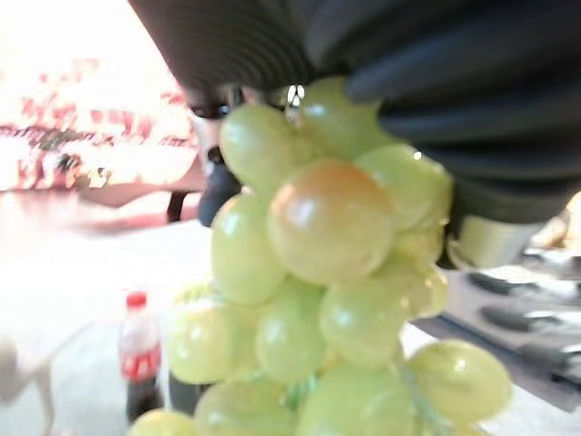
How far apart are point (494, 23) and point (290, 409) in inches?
3.85

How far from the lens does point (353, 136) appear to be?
8.1 centimetres

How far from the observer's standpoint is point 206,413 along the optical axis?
85 millimetres

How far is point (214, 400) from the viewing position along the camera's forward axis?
3.41 inches

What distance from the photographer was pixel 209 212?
11.5 centimetres

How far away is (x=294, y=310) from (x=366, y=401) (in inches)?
1.15

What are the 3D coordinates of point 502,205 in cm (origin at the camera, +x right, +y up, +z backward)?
(5.1, 0.7, -6.9)

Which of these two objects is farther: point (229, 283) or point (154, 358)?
point (154, 358)

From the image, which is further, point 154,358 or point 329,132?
point 154,358

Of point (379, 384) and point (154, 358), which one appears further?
point (154, 358)

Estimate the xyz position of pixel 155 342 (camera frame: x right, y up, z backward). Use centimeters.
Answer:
(-23.7, -18.5, -47.0)

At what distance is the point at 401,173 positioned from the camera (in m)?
0.078

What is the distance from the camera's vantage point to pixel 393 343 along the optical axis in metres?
0.077

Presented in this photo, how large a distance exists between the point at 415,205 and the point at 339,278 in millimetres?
30

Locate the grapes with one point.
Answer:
(330, 219)

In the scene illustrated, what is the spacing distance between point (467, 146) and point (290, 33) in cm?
5.1

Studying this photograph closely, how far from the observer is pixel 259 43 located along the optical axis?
0.074m

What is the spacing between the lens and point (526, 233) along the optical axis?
7.6 centimetres
